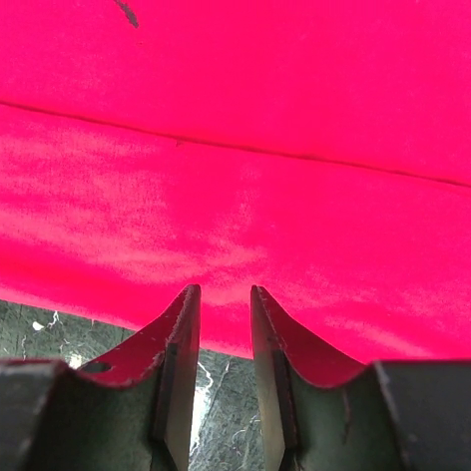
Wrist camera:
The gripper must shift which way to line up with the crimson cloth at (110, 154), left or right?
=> left
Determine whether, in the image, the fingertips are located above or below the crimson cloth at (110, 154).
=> below
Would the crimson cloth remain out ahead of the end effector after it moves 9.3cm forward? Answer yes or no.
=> no
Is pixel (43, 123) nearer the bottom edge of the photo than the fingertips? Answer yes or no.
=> no
